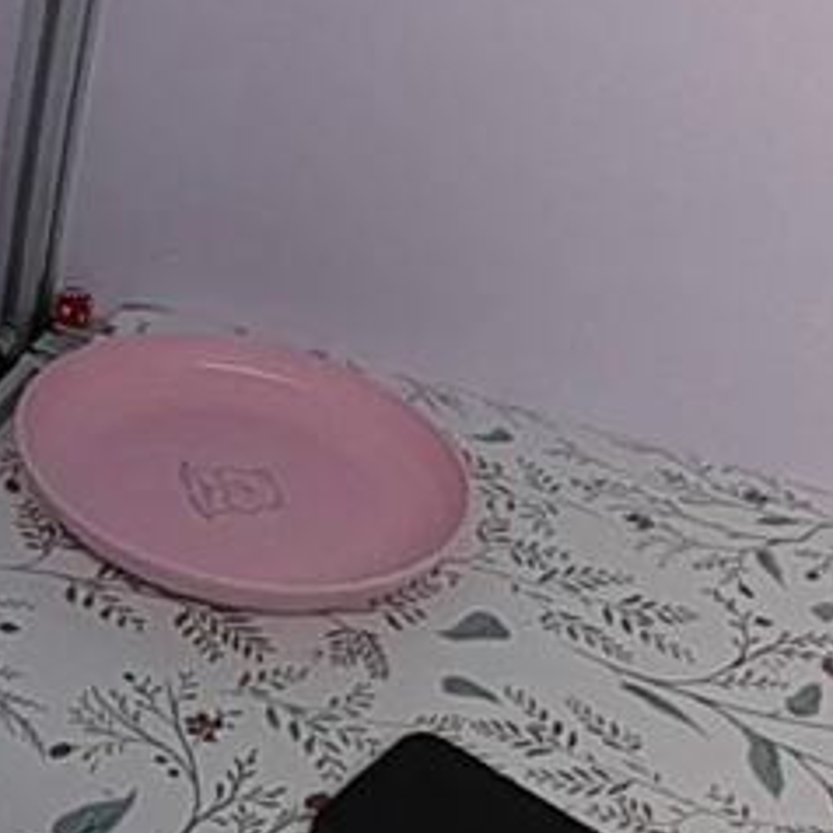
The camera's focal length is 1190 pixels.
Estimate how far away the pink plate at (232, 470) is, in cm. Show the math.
Physical size ≈ 19.4 cm
Opposite edges: (17, 417), (462, 528)
Size in pixels = √((462 − 17)² + (528 − 417)²) = 459 px
Depth = focal length × physical size / size in pixels = 1190 × 19.4 / 459 = 50.3 cm
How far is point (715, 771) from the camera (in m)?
0.420
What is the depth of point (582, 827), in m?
0.374
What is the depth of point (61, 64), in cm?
60.9
